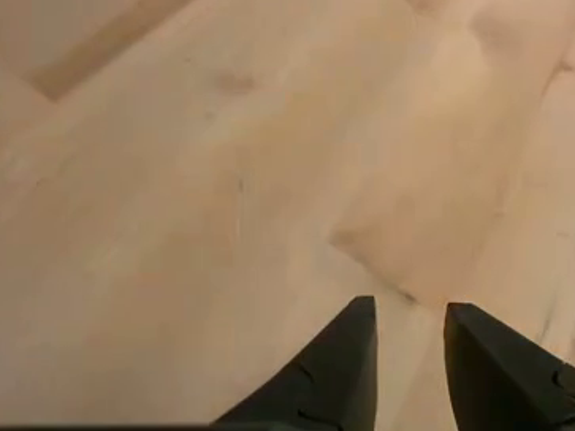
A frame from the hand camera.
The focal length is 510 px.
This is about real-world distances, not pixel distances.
Going straight from the spot at x=349, y=40 to the spot at x=450, y=430 covers 0.145 meters.
From the lens, the spot at x=168, y=103 is about 0.166 meters away.
In terms of distance to the camera, between the spot at x=30, y=395 and the spot at x=137, y=26 the larger belongs to the spot at x=137, y=26.
From the viewpoint of this photo, the spot at x=349, y=40 is 0.200 meters away.
